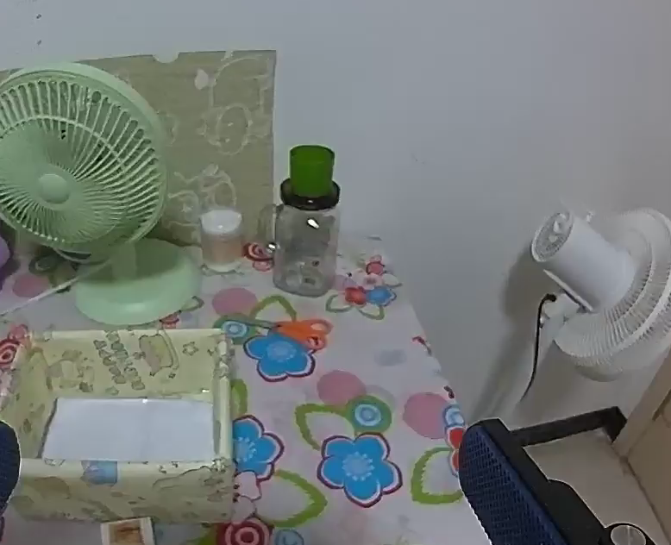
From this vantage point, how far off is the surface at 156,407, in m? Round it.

0.50 m

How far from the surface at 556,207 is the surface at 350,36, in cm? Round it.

49 cm

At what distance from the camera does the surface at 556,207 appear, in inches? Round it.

35 in

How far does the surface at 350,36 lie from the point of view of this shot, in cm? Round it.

65 cm

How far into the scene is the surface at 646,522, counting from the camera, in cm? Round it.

118 cm

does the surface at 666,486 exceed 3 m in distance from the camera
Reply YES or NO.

NO

